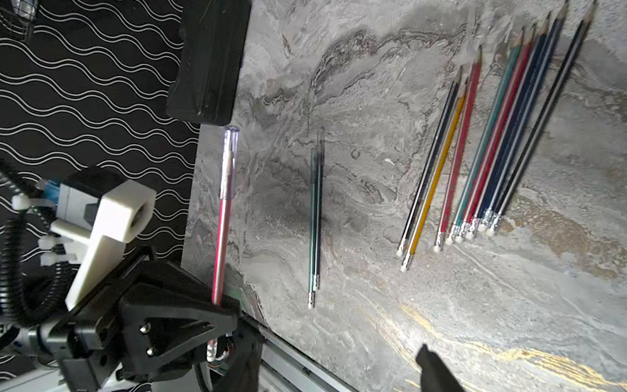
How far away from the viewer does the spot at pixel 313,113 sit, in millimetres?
The depth is 443 millimetres.
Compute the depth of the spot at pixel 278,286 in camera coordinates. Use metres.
Roughly 0.458 metres from the viewpoint.
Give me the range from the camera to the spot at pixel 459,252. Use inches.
The spot at pixel 459,252 sits about 10.7 inches away.
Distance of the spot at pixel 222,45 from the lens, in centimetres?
Roughly 58.3 centimetres.
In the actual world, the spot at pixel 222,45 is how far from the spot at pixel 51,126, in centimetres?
Approximately 34.3 centimetres.
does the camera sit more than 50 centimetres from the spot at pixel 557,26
No
